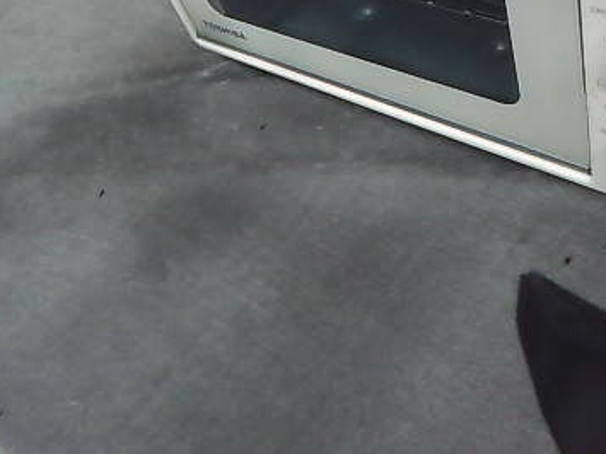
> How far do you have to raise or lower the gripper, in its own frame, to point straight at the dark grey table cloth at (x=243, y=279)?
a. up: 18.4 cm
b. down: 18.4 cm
b. down: 18.4 cm
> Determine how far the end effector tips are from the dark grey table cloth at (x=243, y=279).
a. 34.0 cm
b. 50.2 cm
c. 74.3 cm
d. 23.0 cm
a. 34.0 cm
